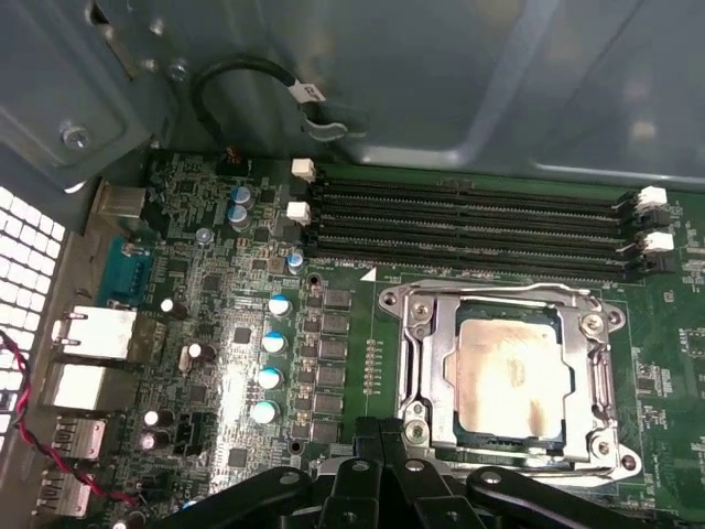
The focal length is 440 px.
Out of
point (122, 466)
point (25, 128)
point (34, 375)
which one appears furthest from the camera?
point (122, 466)

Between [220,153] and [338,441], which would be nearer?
[338,441]

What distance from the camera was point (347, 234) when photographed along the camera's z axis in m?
0.19

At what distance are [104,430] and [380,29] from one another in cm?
16.4

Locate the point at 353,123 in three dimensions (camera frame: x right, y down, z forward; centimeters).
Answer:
(0.1, -6.1, 18.2)

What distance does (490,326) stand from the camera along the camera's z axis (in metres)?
0.17

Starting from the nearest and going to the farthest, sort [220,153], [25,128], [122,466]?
[25,128] → [122,466] → [220,153]

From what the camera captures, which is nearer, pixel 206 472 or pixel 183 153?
pixel 206 472

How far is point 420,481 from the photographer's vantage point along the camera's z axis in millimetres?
104

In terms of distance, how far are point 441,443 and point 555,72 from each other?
134 millimetres

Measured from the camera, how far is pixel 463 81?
153 millimetres

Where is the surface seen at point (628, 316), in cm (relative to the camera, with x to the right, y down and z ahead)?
(11.7, 2.0, 18.2)

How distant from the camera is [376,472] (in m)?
0.11

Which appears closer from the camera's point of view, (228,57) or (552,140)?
(228,57)

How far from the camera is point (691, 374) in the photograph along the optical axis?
0.575ft

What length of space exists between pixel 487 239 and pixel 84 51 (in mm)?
156

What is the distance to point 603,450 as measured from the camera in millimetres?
161

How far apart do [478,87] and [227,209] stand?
0.11 m

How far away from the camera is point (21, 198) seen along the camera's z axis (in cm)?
13.0

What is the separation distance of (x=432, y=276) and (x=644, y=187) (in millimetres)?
110

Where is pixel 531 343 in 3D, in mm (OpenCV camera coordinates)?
(71, 29, 170)

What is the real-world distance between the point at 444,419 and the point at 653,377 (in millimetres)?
89

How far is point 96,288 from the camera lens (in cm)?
16.8
